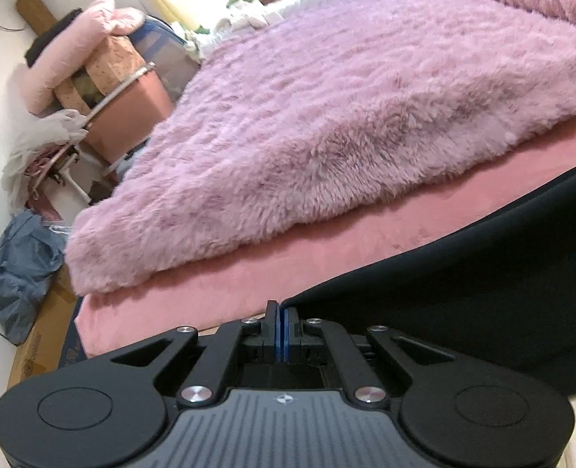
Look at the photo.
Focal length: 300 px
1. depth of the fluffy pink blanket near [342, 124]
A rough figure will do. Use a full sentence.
Measured from the camera, the fluffy pink blanket near [342, 124] is 289 mm away.
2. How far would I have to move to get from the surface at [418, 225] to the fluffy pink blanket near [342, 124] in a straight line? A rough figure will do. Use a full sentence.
A straight line from the surface at [418, 225] to the fluffy pink blanket near [342, 124] would be 132 mm long.
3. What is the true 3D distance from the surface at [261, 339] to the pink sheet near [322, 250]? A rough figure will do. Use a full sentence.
distance from the surface at [261, 339] to the pink sheet near [322, 250] is roughly 223 mm
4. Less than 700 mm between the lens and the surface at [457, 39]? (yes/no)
Yes.
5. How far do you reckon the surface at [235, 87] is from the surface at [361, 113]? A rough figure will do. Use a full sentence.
In the real scene, the surface at [235, 87] and the surface at [361, 113] are separated by 613 mm, point to point.
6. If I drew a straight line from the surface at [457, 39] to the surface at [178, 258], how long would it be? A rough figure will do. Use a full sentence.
The distance from the surface at [457, 39] to the surface at [178, 258] is 572 mm.
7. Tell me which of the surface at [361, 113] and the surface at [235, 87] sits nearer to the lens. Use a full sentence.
Between the surface at [361, 113] and the surface at [235, 87], the lens is nearest to the surface at [361, 113].
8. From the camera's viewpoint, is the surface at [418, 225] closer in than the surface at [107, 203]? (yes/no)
Yes.
